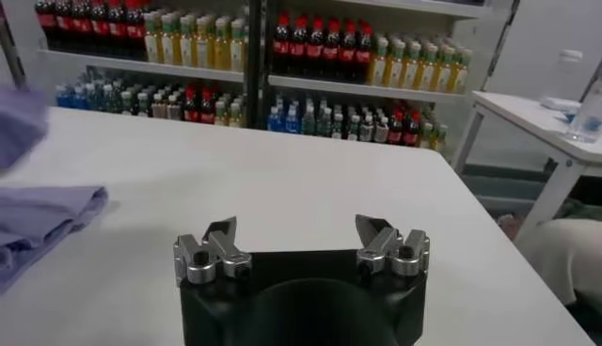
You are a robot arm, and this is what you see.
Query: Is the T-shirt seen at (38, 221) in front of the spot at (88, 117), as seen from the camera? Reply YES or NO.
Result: YES
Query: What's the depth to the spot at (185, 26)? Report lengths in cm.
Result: 127.5 centimetres
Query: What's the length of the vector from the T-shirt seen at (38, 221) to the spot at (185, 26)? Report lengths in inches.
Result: 45.6 inches
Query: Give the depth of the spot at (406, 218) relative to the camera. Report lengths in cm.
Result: 43.7 centimetres
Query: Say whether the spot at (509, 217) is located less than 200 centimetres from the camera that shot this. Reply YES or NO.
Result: YES
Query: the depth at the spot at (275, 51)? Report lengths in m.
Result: 1.324 metres
